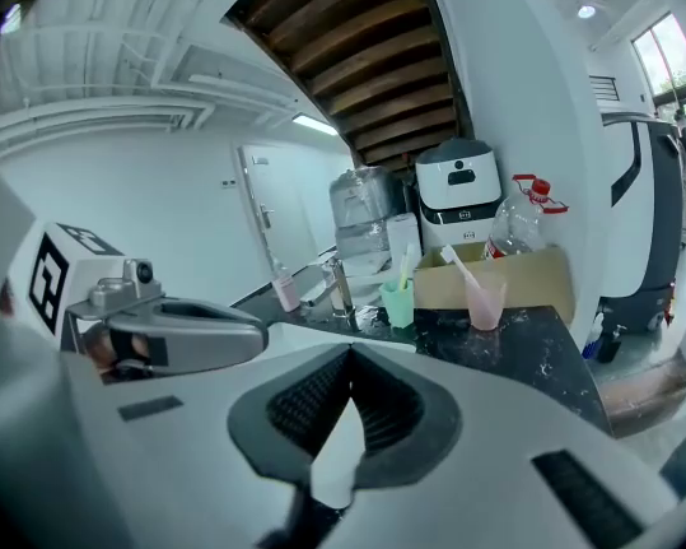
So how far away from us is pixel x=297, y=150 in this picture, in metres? Its depth is about 2.94m.
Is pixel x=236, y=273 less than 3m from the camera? yep
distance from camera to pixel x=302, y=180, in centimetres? About 310cm from the camera.
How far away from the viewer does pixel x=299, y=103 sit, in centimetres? The depth is 198cm.
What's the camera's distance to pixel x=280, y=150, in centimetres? That's 266cm.
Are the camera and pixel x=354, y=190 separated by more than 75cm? yep
